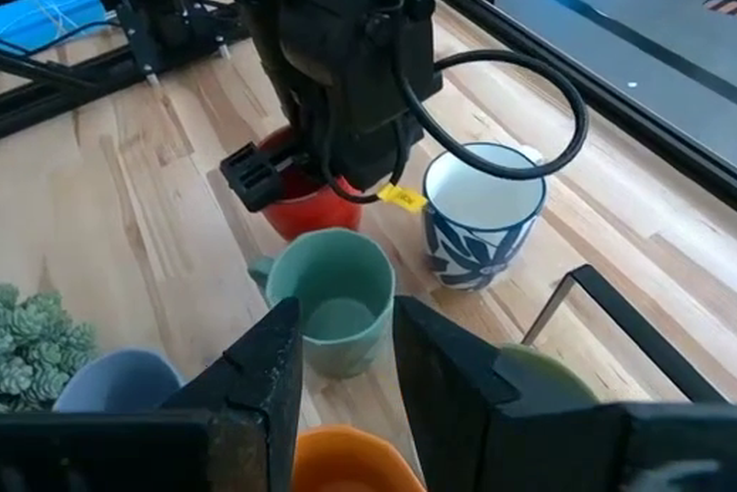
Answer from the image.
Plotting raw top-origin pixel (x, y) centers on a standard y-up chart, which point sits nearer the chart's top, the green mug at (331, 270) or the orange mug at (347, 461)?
The orange mug.
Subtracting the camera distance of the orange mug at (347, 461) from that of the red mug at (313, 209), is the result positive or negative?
Positive.
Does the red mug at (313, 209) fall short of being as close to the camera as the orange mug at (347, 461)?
Yes.
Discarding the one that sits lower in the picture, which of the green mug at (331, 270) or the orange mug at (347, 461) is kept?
The green mug.
